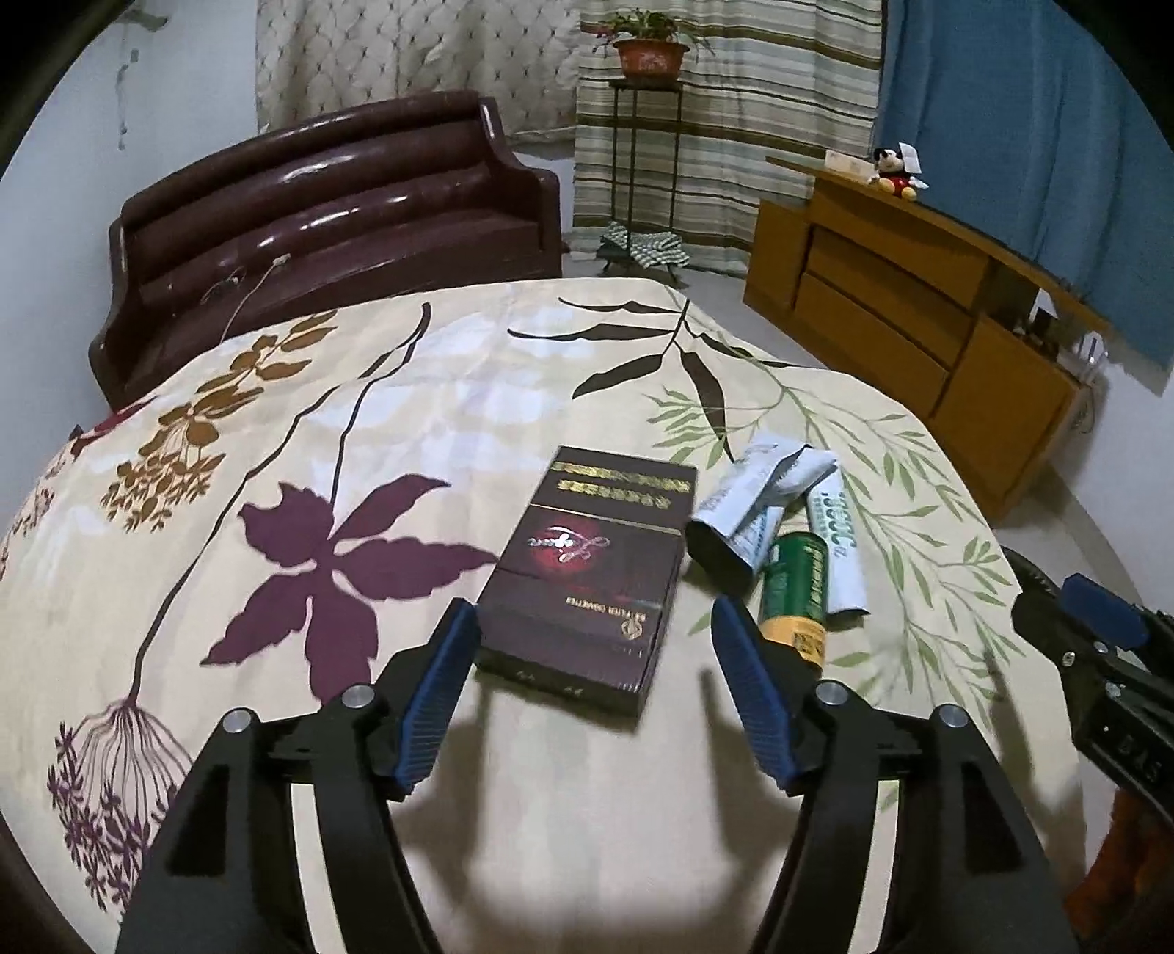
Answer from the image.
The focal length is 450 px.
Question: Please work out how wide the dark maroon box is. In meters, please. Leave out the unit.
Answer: 0.054

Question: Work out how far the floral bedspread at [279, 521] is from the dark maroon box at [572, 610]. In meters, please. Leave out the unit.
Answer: 0.145

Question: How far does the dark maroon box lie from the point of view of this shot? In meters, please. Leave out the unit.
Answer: 0.125

